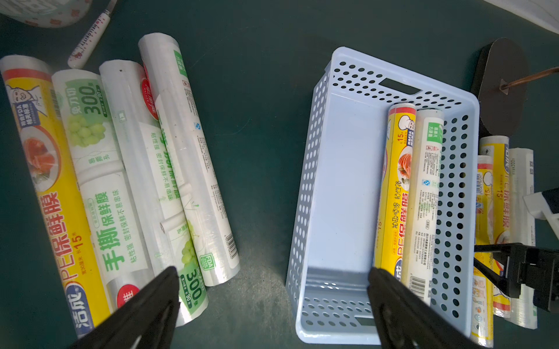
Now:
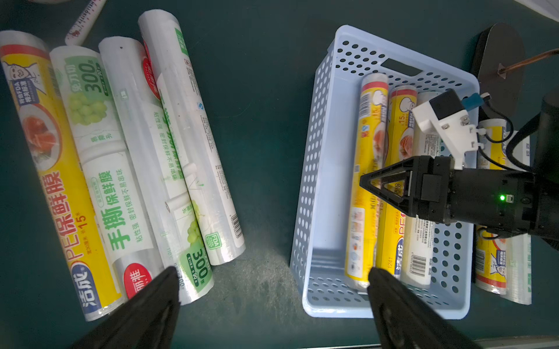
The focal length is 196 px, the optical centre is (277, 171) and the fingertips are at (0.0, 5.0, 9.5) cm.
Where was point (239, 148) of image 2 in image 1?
[236, 166]
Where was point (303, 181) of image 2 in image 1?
[300, 200]
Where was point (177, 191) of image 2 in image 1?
[172, 211]
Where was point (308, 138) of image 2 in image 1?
[305, 156]
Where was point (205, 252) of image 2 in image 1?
[199, 272]
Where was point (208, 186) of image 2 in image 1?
[203, 207]
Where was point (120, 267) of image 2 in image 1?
[114, 288]
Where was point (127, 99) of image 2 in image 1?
[125, 120]
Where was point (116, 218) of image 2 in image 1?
[111, 239]
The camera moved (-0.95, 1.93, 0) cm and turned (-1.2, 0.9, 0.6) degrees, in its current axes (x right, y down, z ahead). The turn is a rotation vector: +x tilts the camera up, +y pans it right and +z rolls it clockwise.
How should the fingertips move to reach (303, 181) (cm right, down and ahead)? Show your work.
Match in image 1: (300, 200)
Lens distortion: small, but non-square pixels can throw off triangulation
Estimated depth ≈ 29.6 cm
Right of the camera = (x - centre x) × depth / focal length = (303 - 277) × 29.6 / 196 = 3.9 cm
Down from the camera = (y - centre y) × depth / focal length = (181 - 171) × 29.6 / 196 = 1.5 cm
Offset = (right, down, depth) - fingertips = (3.9, 1.5, 29.6) - (0.0, 5.0, 9.5) = (3.9, -3.5, 20.1) cm
If I closed now, would that point be between the fingertips? no
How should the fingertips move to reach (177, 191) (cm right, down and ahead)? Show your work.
Match in image 1: (172, 211)
Lens distortion: small
With the camera's turn undone = (172, 211) rotated by (1.2, -0.9, -0.6) degrees = (169, 208)
Shift in y = 208 - 191 = 17 px
Pixels from centre = 208 - 171 = 37 px
Depth = (focal length × move down - pixels from centre × move ahead) / shift = (196 × 1.93 - 37 × 0) / 17 = (378.28 - 0) / 17 = 378.28 / 17 = 22.3 cm
Right of the camera = (x - centre x) × depth / focal length = (177 - 277) × 22.3 / 196 = -11.4 cm
Down from the camera = (y - centre y) × depth / focal length = (191 - 171) × 22.3 / 196 = 2.3 cm
Offset = (right, down, depth) - fingertips = (-11.4, 2.3, 22.3) - (0.0, 5.0, 9.5) = (-11.4, -2.7, 12.8) cm
If I closed now, would that point be between the fingertips? no
